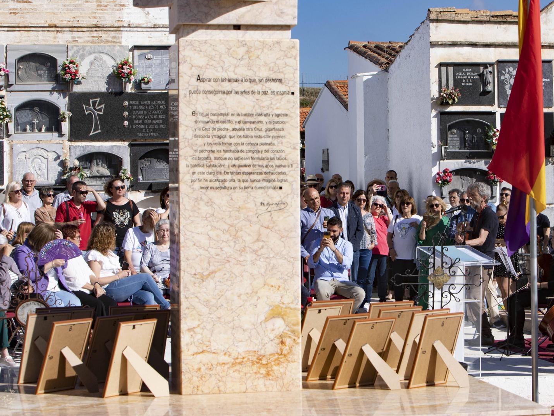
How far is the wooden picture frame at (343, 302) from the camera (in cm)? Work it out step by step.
Edge pixels: (309, 305), (353, 305)
True span: about 29.7 cm
Apparent span = 353 - 309 = 44 px
Focal length: about 810 px
Depth = focal length * true span / apparent span = 810 * 29.7 / 44 = 546.8 cm
